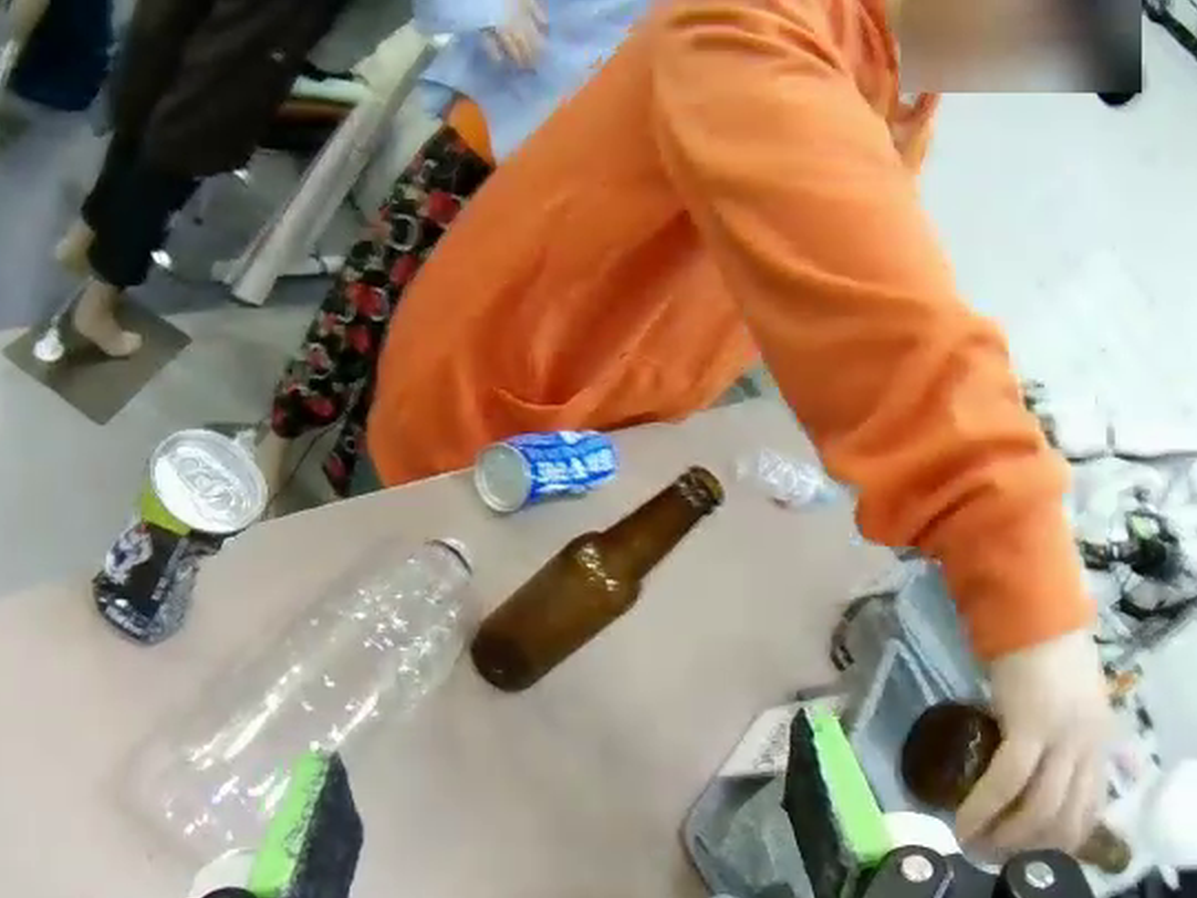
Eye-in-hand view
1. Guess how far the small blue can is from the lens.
58.4 cm
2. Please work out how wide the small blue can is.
4.9 cm
